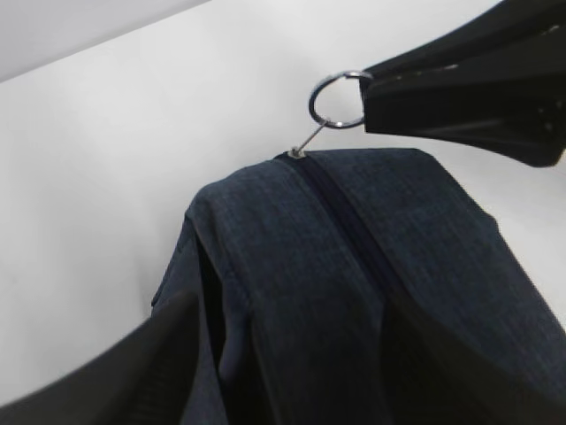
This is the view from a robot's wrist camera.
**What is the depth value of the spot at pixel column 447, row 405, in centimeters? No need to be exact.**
7

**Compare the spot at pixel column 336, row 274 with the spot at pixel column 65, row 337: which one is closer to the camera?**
spot at pixel column 336, row 274

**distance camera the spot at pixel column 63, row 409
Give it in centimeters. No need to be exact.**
6

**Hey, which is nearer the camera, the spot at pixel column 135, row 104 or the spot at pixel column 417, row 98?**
spot at pixel column 417, row 98

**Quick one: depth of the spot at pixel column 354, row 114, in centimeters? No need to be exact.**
42

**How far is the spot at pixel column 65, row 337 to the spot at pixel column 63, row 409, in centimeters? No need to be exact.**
30

